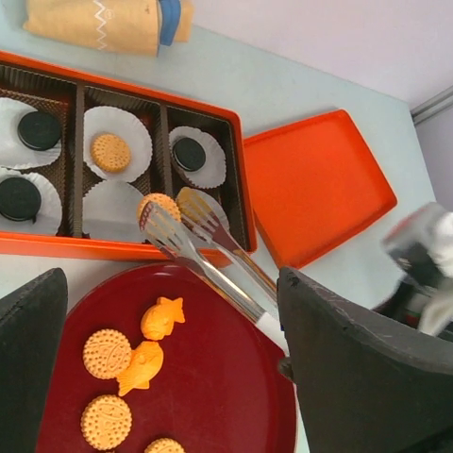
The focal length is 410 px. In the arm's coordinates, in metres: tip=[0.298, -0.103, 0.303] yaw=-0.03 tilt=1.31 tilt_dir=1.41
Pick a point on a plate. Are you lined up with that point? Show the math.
Plate: pixel (216, 405)
Going straight down, the gripper lands at: (39, 352)
Error right in the image ≈ 0.199 m
Error up in the image ≈ -0.050 m
Image right, in the arm's axes = (cos(yaw), sin(yaw)) = (cos(-0.03), sin(-0.03)) = (1.000, -0.030)
Image up, in the arm's axes = (-sin(yaw), cos(yaw)) = (0.030, 1.000)
Move = error right × image right + error up × image up = 0.199 × (1.000, -0.030) + (-0.050) × (0.030, 1.000) = (0.198, -0.056) m
Goal = tip + move = (0.298, -0.103) + (0.198, -0.056) = (0.496, -0.159) m
Length of the move = √(0.198² + (-0.056)²) = 0.206 m
Lined up (within 0.02 m)? 0.206 ≥ 0.02, so no
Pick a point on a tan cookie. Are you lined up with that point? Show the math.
Tan cookie: pixel (108, 348)
Going straight down, the gripper lands at: (39, 352)
Error right in the image ≈ 0.064 m
Error up in the image ≈ 0.005 m
Image right, in the arm's axes = (cos(yaw), sin(yaw)) = (cos(-0.03), sin(-0.03)) = (1.000, -0.030)
Image up, in the arm's axes = (-sin(yaw), cos(yaw)) = (0.030, 1.000)
Move = error right × image right + error up × image up = 0.064 × (1.000, -0.030) + 0.005 × (0.030, 1.000) = (0.064, 0.003) m
Goal = tip + move = (0.298, -0.103) + (0.064, 0.003) = (0.362, -0.100) m
Length of the move = √(0.064² + 0.003²) = 0.064 m
Lined up (within 0.02 m)? 0.064 ≥ 0.02, so no
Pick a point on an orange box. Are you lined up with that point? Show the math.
Orange box: pixel (60, 90)
Going straight down, the gripper lands at: (39, 352)
Error right in the image ≈ -0.016 m (measured parallel to the ground, though from here the point appears right of the landing spot)
Error up in the image ≈ 0.286 m
Image right, in the arm's axes = (cos(yaw), sin(yaw)) = (cos(-0.03), sin(-0.03)) = (1.000, -0.030)
Image up, in the arm's axes = (-sin(yaw), cos(yaw)) = (0.030, 1.000)
Move = error right × image right + error up × image up = -0.016 × (1.000, -0.030) + 0.286 × (0.030, 1.000) = (-0.007, 0.286) m
Goal = tip + move = (0.298, -0.103) + (-0.007, 0.286) = (0.291, 0.183) m
Length of the move = √((-0.007)² + 0.286²) = 0.286 m
Lined up (within 0.02 m)? 0.286 ≥ 0.02, so no
